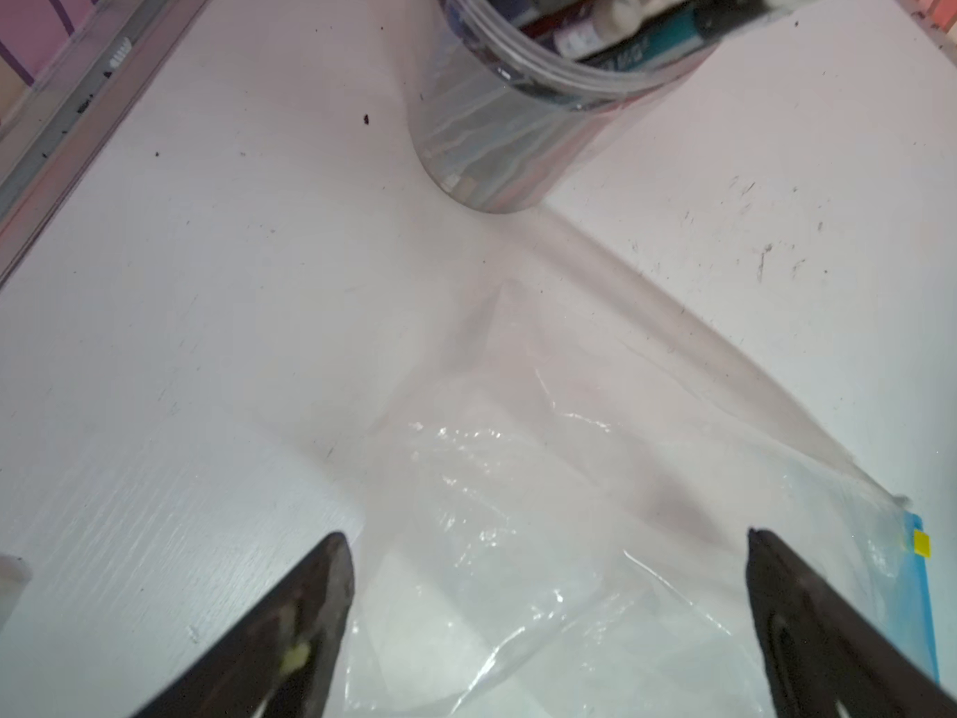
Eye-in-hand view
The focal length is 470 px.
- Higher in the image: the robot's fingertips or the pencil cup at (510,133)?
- The pencil cup at (510,133)
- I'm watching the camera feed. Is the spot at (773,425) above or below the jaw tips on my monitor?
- Above
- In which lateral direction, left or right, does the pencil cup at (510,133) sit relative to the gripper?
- Left
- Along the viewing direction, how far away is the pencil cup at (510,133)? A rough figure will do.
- 6 in
